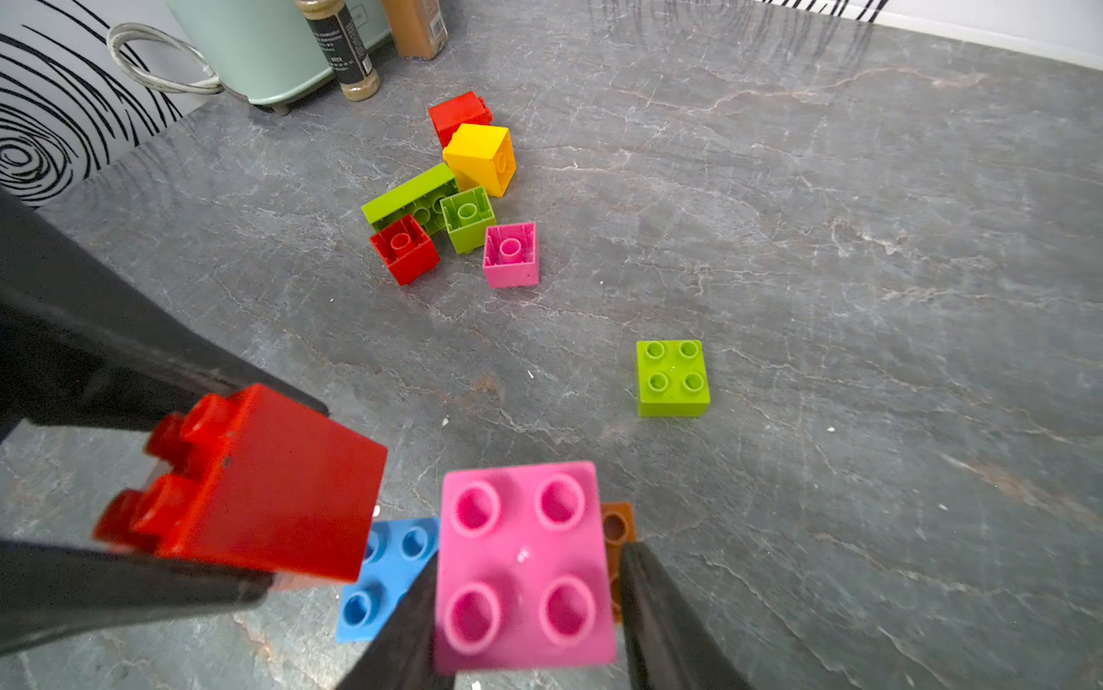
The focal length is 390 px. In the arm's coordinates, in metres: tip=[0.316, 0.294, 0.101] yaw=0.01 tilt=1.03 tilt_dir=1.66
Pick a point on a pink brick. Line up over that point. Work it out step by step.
Pink brick: pixel (523, 573)
Going straight down, the gripper lands at: (542, 563)
Gap right in the picture ≈ 0.000 m
Gap up in the picture ≈ -0.003 m
Picture right, in the arm's axes = (cos(yaw), sin(yaw)) = (cos(0.01), sin(0.01)) = (1.000, 0.010)
Picture up, in the arm's axes = (-sin(yaw), cos(yaw)) = (-0.010, 1.000)
Move = gap right · picture right + gap up · picture up = 0.000 · (1.000, 0.010) + (-0.003) · (-0.010, 1.000) = (0.000, -0.003) m
Goal = tip + move = (0.316, 0.294) + (0.000, -0.003) = (0.316, 0.291) m
Length of the move = √(0.000² + (-0.003)²) = 0.003 m
Lined up to begin with (within 0.02 m)? 0.003 < 0.02, so yes
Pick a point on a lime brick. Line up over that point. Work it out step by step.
Lime brick: pixel (469, 214)
Going straight down, the gripper lands at: (542, 563)
Gap right in the picture ≈ -0.059 m
Gap up in the picture ≈ 0.202 m
Picture right, in the arm's axes = (cos(yaw), sin(yaw)) = (cos(0.01), sin(0.01)) = (1.000, 0.010)
Picture up, in the arm's axes = (-sin(yaw), cos(yaw)) = (-0.010, 1.000)
Move = gap right · picture right + gap up · picture up = -0.059 · (1.000, 0.010) + 0.202 · (-0.010, 1.000) = (-0.061, 0.201) m
Goal = tip + move = (0.316, 0.294) + (-0.061, 0.201) = (0.255, 0.495) m
Length of the move = √((-0.061)² + 0.201²) = 0.210 m
Lined up to begin with (within 0.02 m)? 0.210 ≥ 0.02, so no
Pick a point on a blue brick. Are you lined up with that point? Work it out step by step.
Blue brick: pixel (404, 542)
Going straight down, the gripper lands at: (542, 563)
Gap right in the picture ≈ -0.047 m
Gap up in the picture ≈ 0.007 m
Picture right, in the arm's axes = (cos(yaw), sin(yaw)) = (cos(0.01), sin(0.01)) = (1.000, 0.010)
Picture up, in the arm's axes = (-sin(yaw), cos(yaw)) = (-0.010, 1.000)
Move = gap right · picture right + gap up · picture up = -0.047 · (1.000, 0.010) + 0.007 · (-0.010, 1.000) = (-0.047, 0.007) m
Goal = tip + move = (0.316, 0.294) + (-0.047, 0.007) = (0.269, 0.301) m
Length of the move = √((-0.047)² + 0.007²) = 0.048 m
Lined up (within 0.02 m)? 0.048 ≥ 0.02, so no
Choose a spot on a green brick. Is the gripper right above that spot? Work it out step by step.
Green brick: pixel (668, 360)
Going straight down, the gripper lands at: (542, 563)
Gap right in the picture ≈ 0.055 m
Gap up in the picture ≈ 0.088 m
Picture right, in the arm's axes = (cos(yaw), sin(yaw)) = (cos(0.01), sin(0.01)) = (1.000, 0.010)
Picture up, in the arm's axes = (-sin(yaw), cos(yaw)) = (-0.010, 1.000)
Move = gap right · picture right + gap up · picture up = 0.055 · (1.000, 0.010) + 0.088 · (-0.010, 1.000) = (0.054, 0.089) m
Goal = tip + move = (0.316, 0.294) + (0.054, 0.089) = (0.370, 0.383) m
Length of the move = √(0.054² + 0.089²) = 0.104 m
Lined up (within 0.02 m)? 0.104 ≥ 0.02, so no
